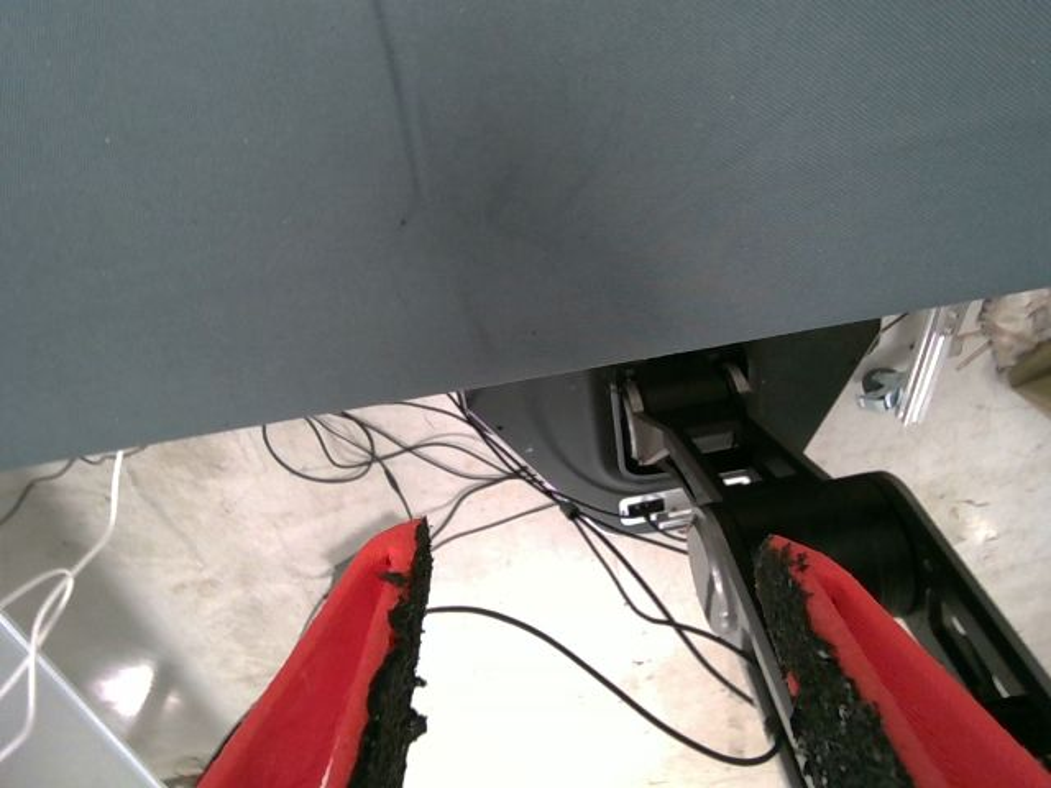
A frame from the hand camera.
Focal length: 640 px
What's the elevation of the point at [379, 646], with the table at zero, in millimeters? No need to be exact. 163
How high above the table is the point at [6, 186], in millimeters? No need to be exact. 0
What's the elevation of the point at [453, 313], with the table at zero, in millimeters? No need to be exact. 0
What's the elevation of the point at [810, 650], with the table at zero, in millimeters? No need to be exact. 165
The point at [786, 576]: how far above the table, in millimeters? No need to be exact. 155
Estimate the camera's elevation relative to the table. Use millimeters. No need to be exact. 212
